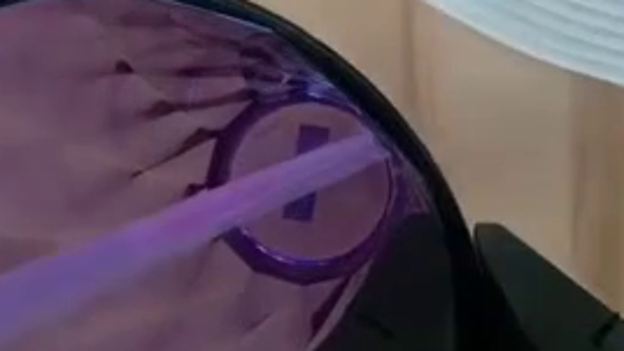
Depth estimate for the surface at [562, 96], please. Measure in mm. I'd say 253 mm.
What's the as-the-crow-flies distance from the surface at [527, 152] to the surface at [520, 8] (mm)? I get 50 mm.
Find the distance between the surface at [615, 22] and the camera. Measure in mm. Roughly 246 mm from the viewpoint.
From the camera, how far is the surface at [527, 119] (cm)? Approximately 25.6 cm.
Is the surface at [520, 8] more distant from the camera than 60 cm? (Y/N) N
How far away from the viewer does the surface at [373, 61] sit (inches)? I'd estimate 10.3 in.
